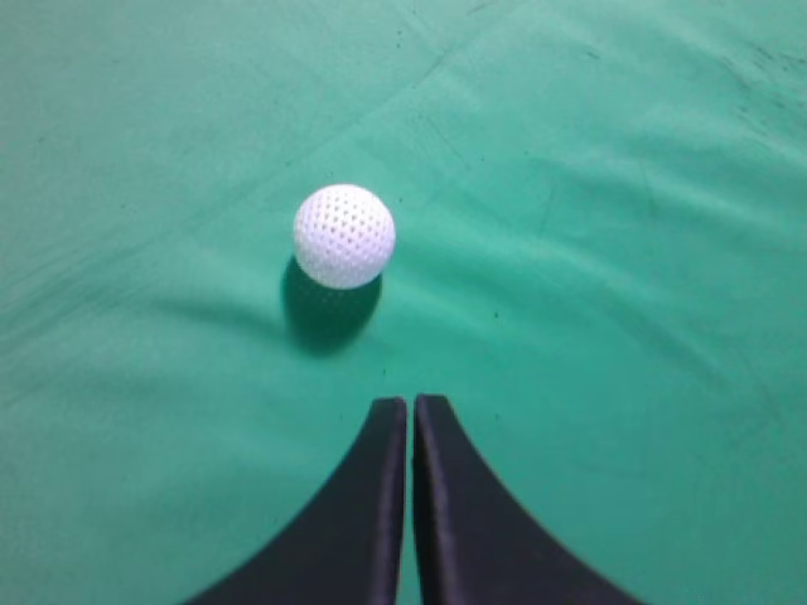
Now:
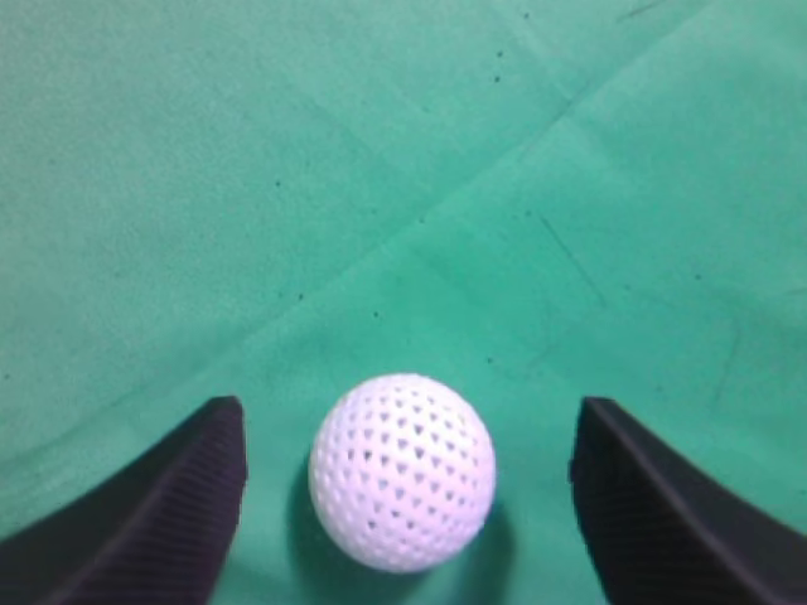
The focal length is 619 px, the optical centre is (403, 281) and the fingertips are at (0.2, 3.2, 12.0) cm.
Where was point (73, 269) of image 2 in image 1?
[163, 149]
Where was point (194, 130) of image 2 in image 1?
[229, 74]
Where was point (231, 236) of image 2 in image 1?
[249, 131]
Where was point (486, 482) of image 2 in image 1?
[388, 240]
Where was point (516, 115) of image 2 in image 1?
[410, 64]
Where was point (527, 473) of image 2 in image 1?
[423, 264]
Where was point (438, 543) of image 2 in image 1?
[360, 267]
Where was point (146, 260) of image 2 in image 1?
[202, 144]
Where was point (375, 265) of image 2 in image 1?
[331, 147]
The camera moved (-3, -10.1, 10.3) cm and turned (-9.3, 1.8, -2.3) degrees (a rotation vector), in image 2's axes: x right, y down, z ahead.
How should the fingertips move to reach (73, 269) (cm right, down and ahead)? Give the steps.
Same point in image 1: (163, 149)
Lens distortion: small
Without the rotation = (163, 149) rotated by (9.3, -1.8, 2.3) degrees = (135, 26)
Parallax in y = 26 − 269 = -243 px
Pixels from centre = 26 − 281 = -255 px
Depth = (focal length × move down − pixels from centre × move ahead) / parallax = (619 × (-10.1) − (-255) × 10.3) / (-243) = (-6251.9 − (-2626.5)) / (-243) = -3625.4 / (-243) = 14.9 cm
Right of the camera = (x − centre x) × depth / focal length = (73 − 403) × 14.9 / 619 = -7.9 cm
Down from the camera = (y − centre y) × depth / focal length = (269 − 281) × 14.9 / 619 = -0.3 cm
Offset = (right, down, depth) − fingertips = (-7.9, -0.3, 14.9) − (0.2, 3.2, 12.0) = (-8.1, -3.5, 2.9) cm
Between the fingers? no
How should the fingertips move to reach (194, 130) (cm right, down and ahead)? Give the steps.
Same point in image 1: (229, 74)
Lens distortion: small
Without the rotation = (229, 74) rotated by (9.3, -1.8, 2.3) degrees = (205, -56)
Parallax in y = -56 − 130 = -186 px
Pixels from centre = -56 − 281 = -337 px
Depth = (focal length × move down − pixels from centre × move ahead) / parallax = (619 × (-10.1) − (-337) × 10.3) / (-186) = (-6251.9 − (-3471.1)) / (-186) = -2780.8 / (-186) = 15.0 cm
Right of the camera = (x − centre x) × depth / focal length = (194 − 403) × 15.0 / 619 = -5.1 cm
Down from the camera = (y − centre y) × depth / focal length = (130 − 281) × 15.0 / 619 = -3.7 cm
Offset = (right, down, depth) − fingertips = (-5.1, -3.7, 15.0) − (0.2, 3.2, 12.0) = (-5.3, -6.9, 3.0) cm
Between the fingers? no
